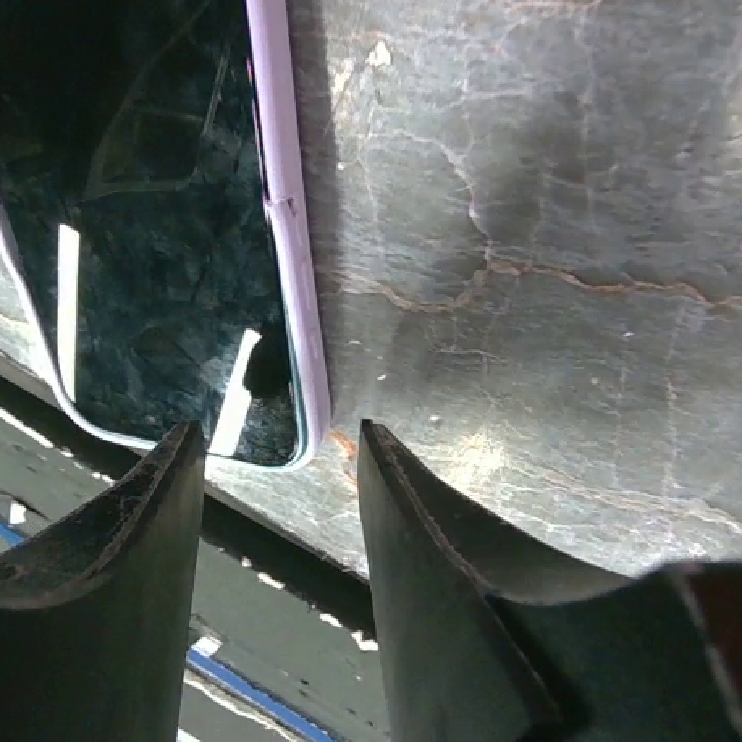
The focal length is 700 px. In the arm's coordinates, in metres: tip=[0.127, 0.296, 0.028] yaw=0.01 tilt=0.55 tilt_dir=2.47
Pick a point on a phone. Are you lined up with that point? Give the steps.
Phone: at (123, 78)
Where the gripper would land: (298, 414)
Error right in the picture ≈ -0.034 m
Error up in the picture ≈ 0.069 m
Picture right, in the arm's axes = (cos(yaw), sin(yaw)) = (cos(0.01), sin(0.01)) = (1.000, 0.010)
Picture up, in the arm's axes = (-sin(yaw), cos(yaw)) = (-0.010, 1.000)
Move = error right × picture right + error up × picture up = -0.034 × (1.000, 0.010) + 0.069 × (-0.010, 1.000) = (-0.035, 0.069) m
Goal = tip + move = (0.127, 0.296) + (-0.035, 0.069) = (0.092, 0.365) m
Length of the move = √((-0.035)² + 0.069²) = 0.077 m
Lined up (within 0.02 m)? 0.077 ≥ 0.02, so no
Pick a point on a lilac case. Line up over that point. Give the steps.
Lilac case: at (265, 2)
Where the gripper would land: (298, 414)
Error right in the picture ≈ -0.005 m
Error up in the picture ≈ 0.083 m
Picture right, in the arm's axes = (cos(yaw), sin(yaw)) = (cos(0.01), sin(0.01)) = (1.000, 0.010)
Picture up, in the arm's axes = (-sin(yaw), cos(yaw)) = (-0.010, 1.000)
Move = error right × picture right + error up × picture up = -0.005 × (1.000, 0.010) + 0.083 × (-0.010, 1.000) = (-0.006, 0.083) m
Goal = tip + move = (0.127, 0.296) + (-0.006, 0.083) = (0.121, 0.379) m
Length of the move = √((-0.006)² + 0.083²) = 0.083 m
Already lined up (within 0.02 m)? 0.083 ≥ 0.02, so no
